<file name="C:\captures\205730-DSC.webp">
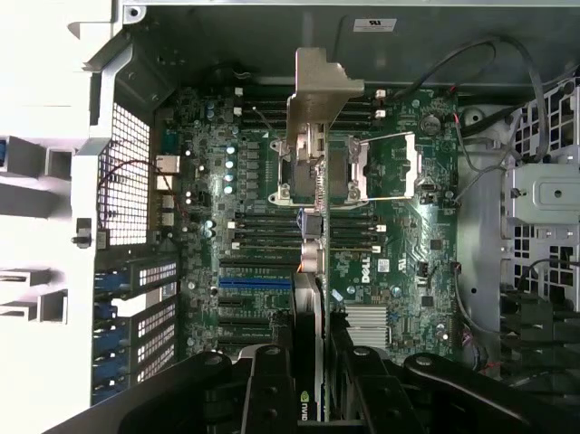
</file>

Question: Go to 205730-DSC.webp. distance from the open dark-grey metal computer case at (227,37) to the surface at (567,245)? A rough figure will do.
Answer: Looks like 33 centimetres.

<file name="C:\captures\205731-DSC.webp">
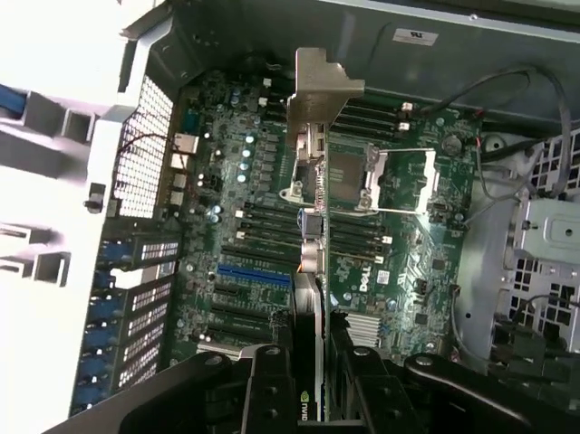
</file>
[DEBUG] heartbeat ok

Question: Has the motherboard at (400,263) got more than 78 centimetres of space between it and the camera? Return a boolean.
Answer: False

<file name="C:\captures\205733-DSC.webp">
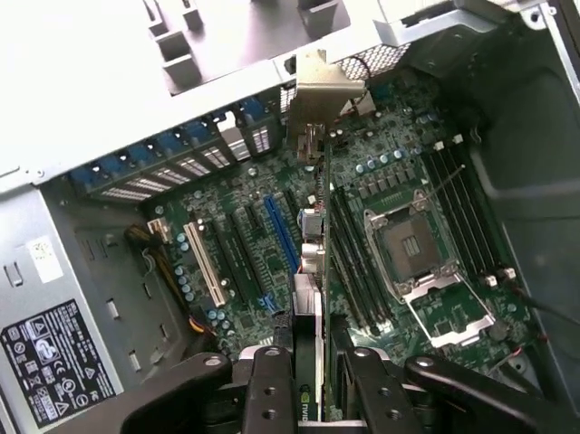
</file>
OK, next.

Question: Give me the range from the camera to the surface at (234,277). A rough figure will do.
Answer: About 35 centimetres from the camera.

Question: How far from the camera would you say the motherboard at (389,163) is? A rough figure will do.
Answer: That's 36 centimetres.

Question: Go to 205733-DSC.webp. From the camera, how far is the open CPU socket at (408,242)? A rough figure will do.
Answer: Roughly 36 centimetres.

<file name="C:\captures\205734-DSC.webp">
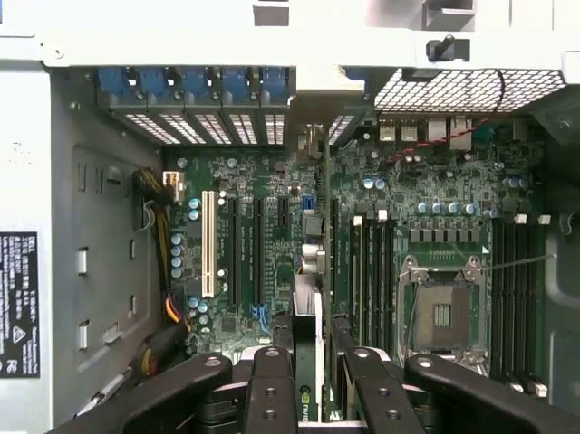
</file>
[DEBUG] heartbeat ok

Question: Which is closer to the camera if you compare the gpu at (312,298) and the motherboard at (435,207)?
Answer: Should be the gpu.

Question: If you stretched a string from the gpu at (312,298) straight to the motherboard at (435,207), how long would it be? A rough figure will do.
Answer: My estimate is 19 centimetres.

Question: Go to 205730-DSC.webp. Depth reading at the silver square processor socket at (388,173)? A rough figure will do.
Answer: The depth is 37 centimetres.

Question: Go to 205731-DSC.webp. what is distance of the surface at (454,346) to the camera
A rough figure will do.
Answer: 36 centimetres.

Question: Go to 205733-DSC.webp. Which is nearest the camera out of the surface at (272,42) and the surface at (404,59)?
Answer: Looks like the surface at (404,59).

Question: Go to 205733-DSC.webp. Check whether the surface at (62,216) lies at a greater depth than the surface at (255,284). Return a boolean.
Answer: False

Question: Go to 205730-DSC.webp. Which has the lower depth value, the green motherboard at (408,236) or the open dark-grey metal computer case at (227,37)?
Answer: It looks like the open dark-grey metal computer case is nearer.

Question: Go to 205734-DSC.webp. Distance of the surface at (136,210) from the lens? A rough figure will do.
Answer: 25 centimetres, roughly.

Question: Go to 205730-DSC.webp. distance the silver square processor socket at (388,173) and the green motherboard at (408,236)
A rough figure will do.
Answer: 7 centimetres or so.

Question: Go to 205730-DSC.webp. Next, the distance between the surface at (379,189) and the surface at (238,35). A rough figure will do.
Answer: Straight line: 20 centimetres.

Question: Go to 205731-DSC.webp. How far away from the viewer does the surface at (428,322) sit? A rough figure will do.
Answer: Approximately 36 centimetres.

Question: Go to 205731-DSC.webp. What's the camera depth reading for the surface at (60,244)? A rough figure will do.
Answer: 39 centimetres.

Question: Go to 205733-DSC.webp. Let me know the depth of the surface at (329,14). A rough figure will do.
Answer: Estimated at 35 centimetres.

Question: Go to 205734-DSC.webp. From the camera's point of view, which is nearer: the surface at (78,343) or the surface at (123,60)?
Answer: The surface at (123,60) is closer to the camera.

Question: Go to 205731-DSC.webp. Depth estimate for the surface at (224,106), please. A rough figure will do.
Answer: That's 37 centimetres.

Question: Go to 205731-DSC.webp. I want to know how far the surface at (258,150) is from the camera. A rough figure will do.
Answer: I'd estimate 37 centimetres.

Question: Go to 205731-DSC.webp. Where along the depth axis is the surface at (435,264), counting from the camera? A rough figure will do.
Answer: That's 36 centimetres.

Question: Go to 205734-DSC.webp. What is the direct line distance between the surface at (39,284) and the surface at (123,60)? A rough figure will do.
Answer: Best guess: 10 centimetres.

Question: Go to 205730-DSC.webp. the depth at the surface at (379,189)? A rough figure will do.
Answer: Depth: 37 centimetres.

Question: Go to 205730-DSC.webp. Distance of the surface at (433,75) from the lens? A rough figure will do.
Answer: 35 centimetres, roughly.

